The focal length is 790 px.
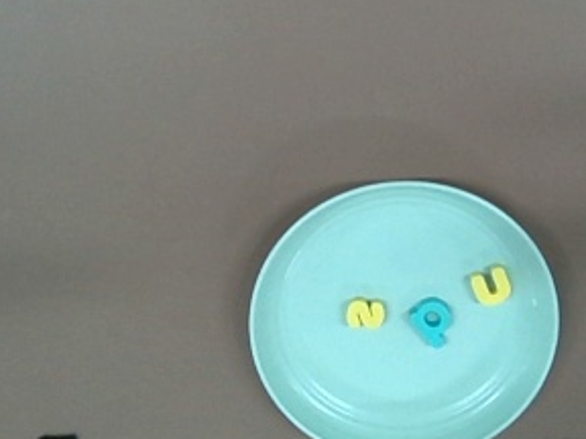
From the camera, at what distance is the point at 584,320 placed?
0.519 meters

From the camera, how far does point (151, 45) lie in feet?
1.606

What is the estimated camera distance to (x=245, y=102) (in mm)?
495

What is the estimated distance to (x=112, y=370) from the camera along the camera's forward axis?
0.562 metres

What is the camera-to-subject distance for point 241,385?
55.7 centimetres

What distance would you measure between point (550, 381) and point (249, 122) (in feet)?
0.885

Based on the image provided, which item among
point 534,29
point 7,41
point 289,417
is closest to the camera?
point 534,29

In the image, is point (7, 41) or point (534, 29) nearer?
point (534, 29)

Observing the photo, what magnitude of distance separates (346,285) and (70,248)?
184mm

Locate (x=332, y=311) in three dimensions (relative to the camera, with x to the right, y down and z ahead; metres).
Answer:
(0.027, 0.061, 0.528)

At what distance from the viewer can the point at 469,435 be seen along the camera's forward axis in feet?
1.750

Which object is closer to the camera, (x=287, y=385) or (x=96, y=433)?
(x=287, y=385)

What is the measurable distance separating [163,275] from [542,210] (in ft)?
0.828

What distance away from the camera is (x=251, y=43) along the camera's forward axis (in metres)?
0.483

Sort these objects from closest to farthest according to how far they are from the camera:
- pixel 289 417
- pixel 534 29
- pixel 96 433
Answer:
pixel 534 29
pixel 289 417
pixel 96 433

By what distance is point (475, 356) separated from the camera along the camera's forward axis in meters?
0.528

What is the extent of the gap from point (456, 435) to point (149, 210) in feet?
0.840

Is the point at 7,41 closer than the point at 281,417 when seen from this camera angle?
Yes

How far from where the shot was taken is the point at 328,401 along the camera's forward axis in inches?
21.45

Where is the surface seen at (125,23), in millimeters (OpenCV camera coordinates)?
(-102, -120, 487)

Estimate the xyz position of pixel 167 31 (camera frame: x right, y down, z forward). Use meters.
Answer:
(-0.076, -0.116, 0.486)

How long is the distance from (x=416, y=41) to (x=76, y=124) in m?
0.220

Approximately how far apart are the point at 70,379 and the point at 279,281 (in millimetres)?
167
